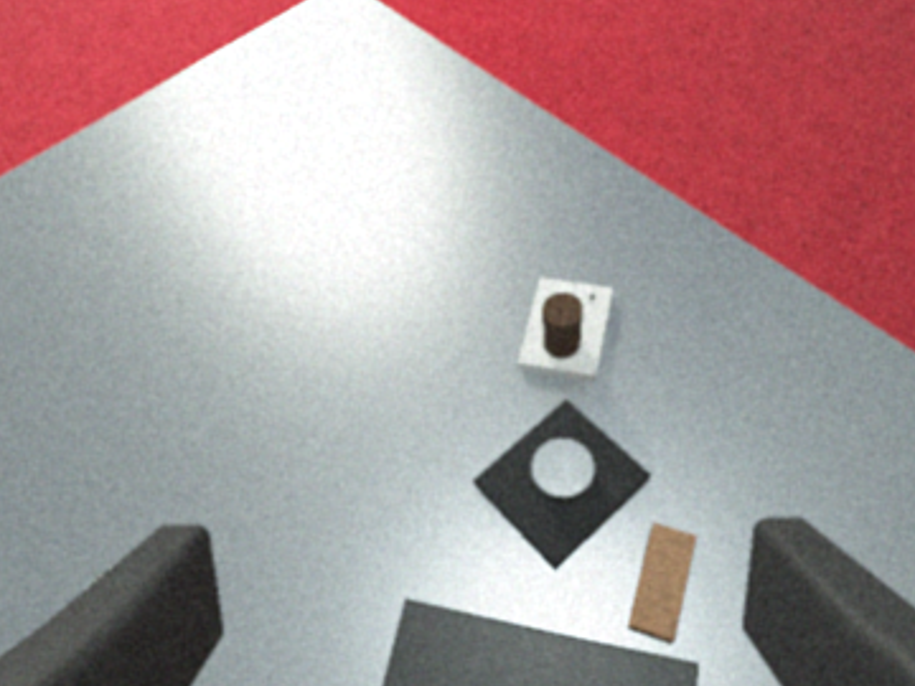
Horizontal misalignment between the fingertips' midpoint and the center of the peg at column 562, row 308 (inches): 7 inches
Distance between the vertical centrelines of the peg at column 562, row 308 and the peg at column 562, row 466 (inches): 3 inches
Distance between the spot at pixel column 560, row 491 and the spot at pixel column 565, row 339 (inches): 4 inches
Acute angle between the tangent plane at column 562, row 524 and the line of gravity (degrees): 90 deg
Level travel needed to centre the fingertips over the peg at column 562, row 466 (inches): 4 inches
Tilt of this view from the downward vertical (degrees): 34 deg
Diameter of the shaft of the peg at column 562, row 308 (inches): 1 inch
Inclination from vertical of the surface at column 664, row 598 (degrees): 90 deg
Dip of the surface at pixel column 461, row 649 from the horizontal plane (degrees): 0 deg
